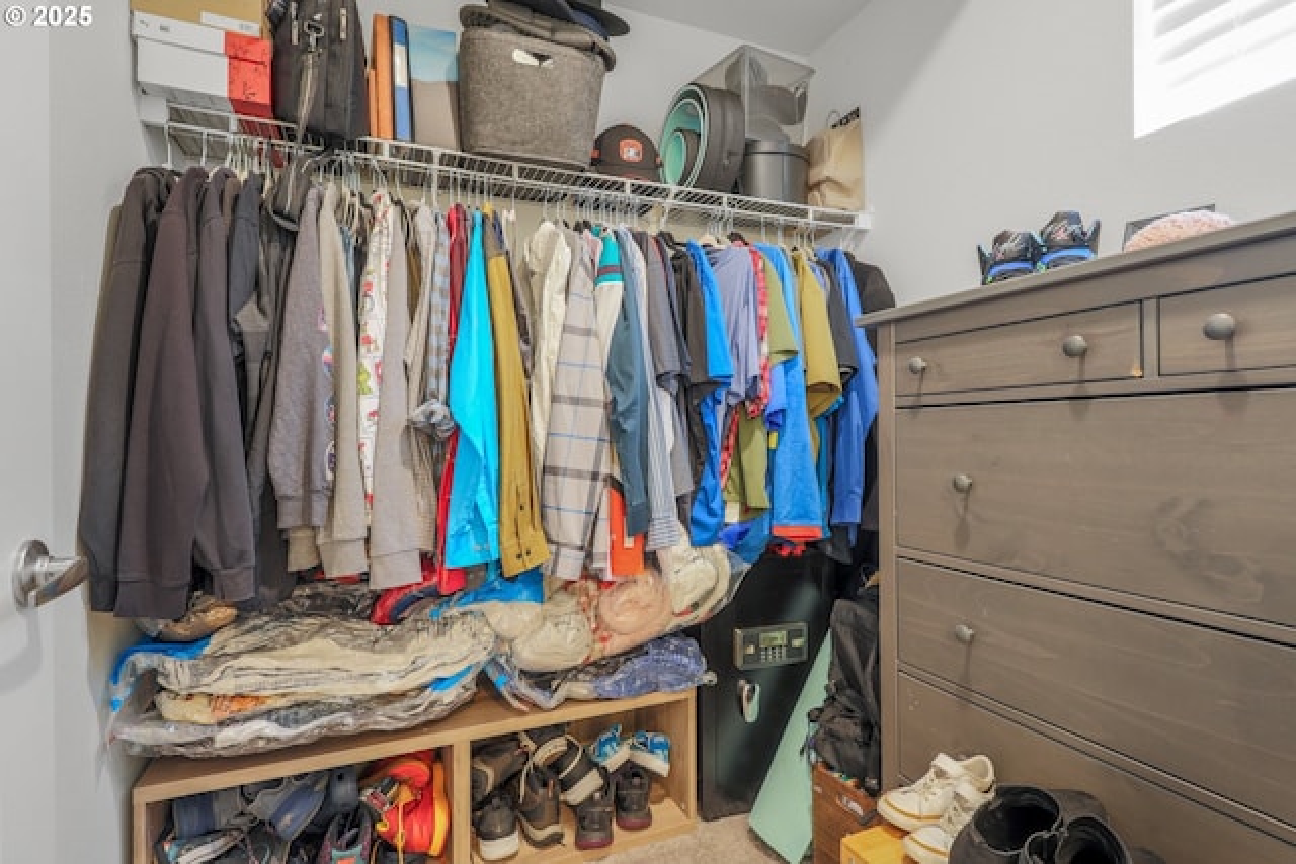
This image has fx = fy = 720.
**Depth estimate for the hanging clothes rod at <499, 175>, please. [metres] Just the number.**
1.74

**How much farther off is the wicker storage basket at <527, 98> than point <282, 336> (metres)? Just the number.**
0.28

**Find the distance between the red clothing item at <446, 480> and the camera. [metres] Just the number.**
1.42

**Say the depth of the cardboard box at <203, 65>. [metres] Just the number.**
1.40

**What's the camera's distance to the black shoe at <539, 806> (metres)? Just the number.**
1.64

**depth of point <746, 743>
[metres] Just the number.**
1.83

